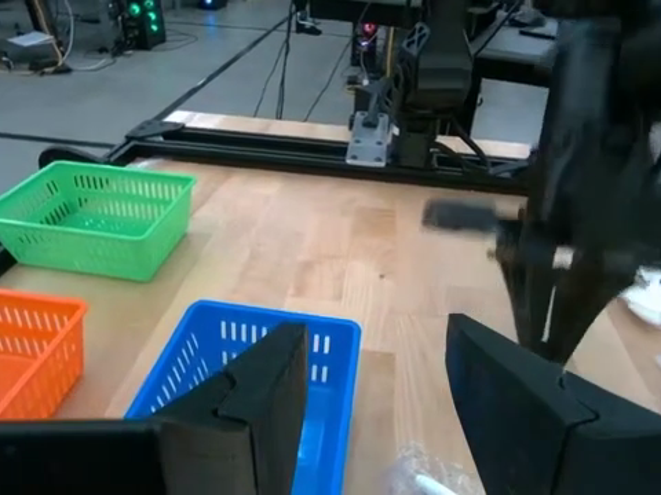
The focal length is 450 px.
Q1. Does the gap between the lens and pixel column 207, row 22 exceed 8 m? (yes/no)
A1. no

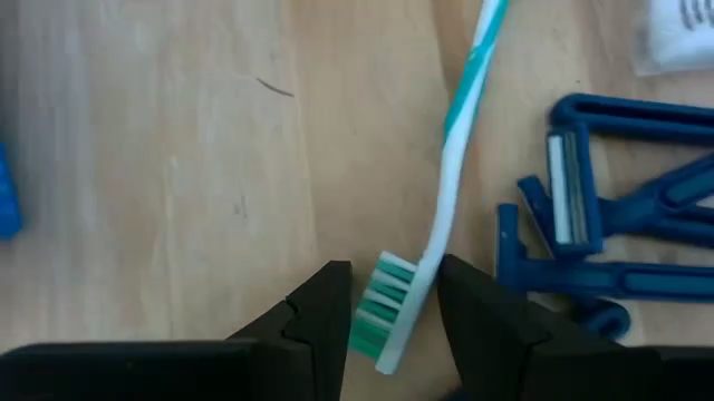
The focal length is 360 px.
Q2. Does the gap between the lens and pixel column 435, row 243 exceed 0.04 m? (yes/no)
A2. yes

